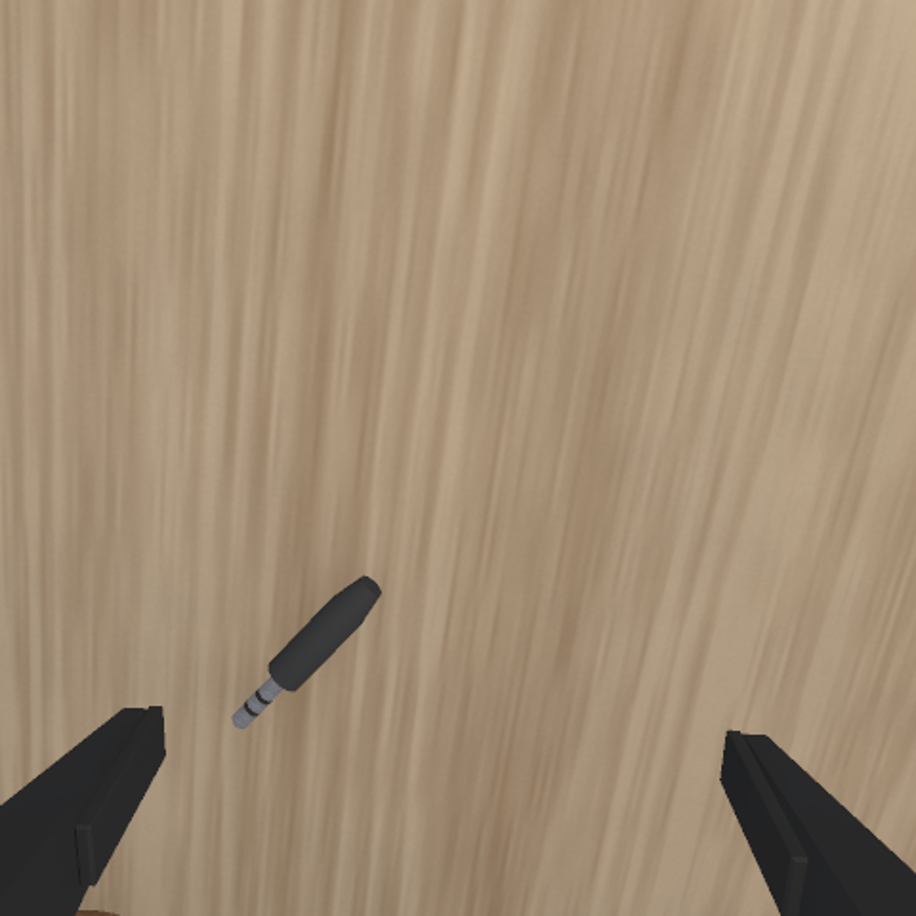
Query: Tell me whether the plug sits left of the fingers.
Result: yes
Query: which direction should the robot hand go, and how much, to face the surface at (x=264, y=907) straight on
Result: left: 0.038 meters, down: 0.054 meters
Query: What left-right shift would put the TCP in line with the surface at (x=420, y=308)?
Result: left: 0.004 meters
